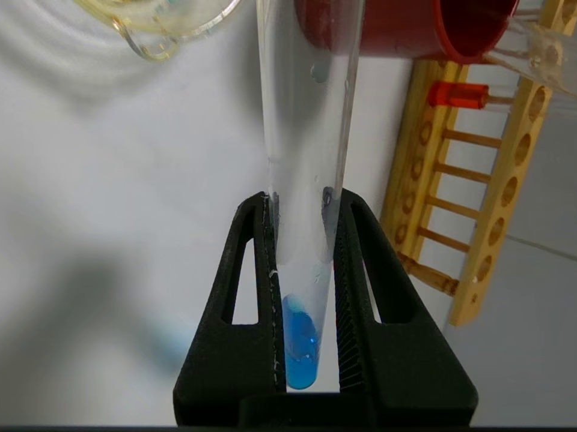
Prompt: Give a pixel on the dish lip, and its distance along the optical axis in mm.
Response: (145,45), 167 millimeters

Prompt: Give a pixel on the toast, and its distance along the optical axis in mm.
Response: The camera can't see the toast from here.

